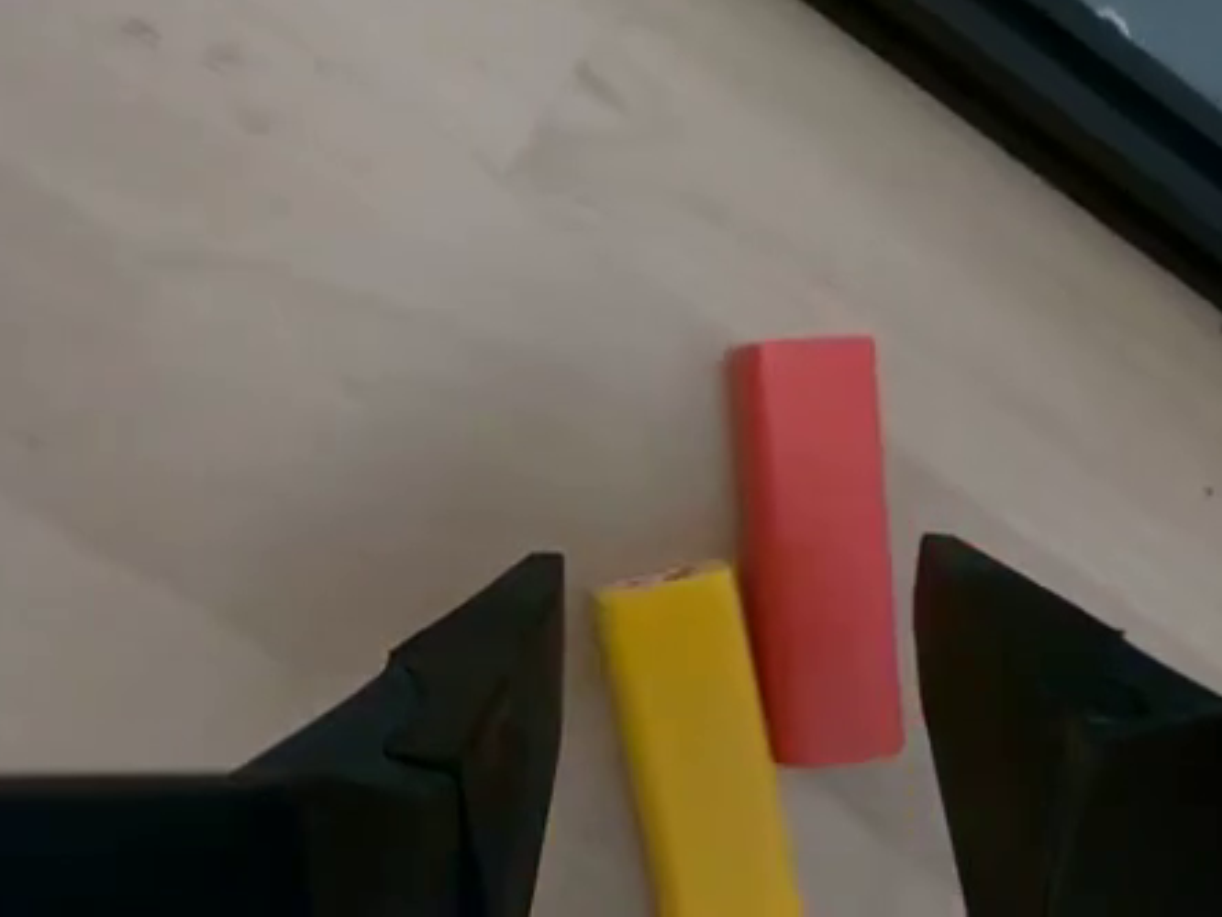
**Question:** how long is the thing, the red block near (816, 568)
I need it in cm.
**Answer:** 7.3 centimetres.

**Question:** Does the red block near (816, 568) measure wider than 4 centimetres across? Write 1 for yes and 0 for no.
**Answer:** 0

